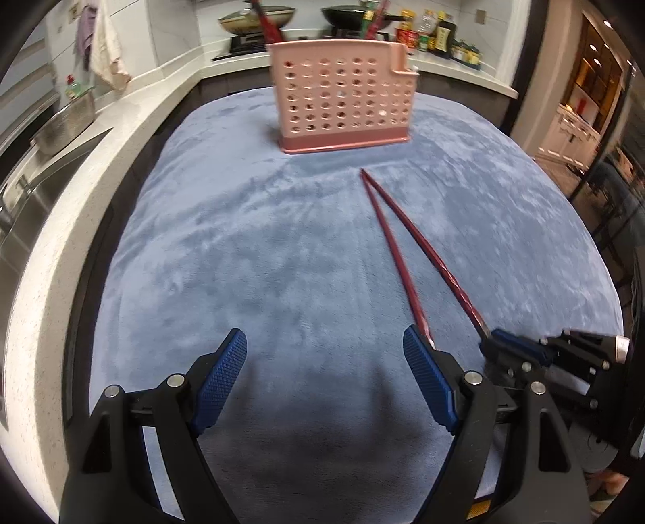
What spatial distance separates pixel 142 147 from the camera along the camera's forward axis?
330 mm

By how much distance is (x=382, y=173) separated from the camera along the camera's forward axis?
269 millimetres

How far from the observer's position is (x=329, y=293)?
0.188 metres

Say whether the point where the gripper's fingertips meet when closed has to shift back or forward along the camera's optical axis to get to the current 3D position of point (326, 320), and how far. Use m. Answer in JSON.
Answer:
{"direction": "forward", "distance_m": 0.046}

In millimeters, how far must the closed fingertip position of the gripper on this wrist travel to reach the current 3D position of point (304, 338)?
45

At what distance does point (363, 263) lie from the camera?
0.204 m

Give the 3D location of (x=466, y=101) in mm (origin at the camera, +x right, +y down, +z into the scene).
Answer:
(619, -692, 771)

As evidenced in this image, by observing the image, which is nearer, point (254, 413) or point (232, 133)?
point (254, 413)

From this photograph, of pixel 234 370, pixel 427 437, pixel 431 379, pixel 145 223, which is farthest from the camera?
pixel 145 223

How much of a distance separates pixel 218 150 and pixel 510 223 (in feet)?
1.306

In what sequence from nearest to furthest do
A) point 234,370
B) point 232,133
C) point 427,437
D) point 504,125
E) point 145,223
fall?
point 234,370
point 427,437
point 145,223
point 232,133
point 504,125

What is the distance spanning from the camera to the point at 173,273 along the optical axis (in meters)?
0.191

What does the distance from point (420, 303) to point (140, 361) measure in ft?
0.763

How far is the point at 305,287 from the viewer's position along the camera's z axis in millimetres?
190

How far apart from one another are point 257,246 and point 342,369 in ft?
0.402

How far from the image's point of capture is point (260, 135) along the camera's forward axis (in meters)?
0.328

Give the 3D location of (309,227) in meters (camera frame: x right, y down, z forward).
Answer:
(-0.012, -0.031, 0.223)

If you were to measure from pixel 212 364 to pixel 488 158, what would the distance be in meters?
0.424

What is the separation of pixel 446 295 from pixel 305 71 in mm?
267

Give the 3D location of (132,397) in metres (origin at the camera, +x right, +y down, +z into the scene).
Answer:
(-0.072, 0.051, 0.062)

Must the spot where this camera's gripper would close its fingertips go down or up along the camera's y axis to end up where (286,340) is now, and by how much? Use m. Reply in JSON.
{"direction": "down", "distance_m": 0.021}

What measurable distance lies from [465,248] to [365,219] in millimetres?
103

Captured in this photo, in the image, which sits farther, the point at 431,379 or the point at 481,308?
the point at 481,308

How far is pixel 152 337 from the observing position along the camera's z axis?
16.0cm

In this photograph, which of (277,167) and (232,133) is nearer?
(277,167)

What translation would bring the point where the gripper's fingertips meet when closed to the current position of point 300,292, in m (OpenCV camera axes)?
(-0.017, -0.011, 0.057)

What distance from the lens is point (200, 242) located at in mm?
212
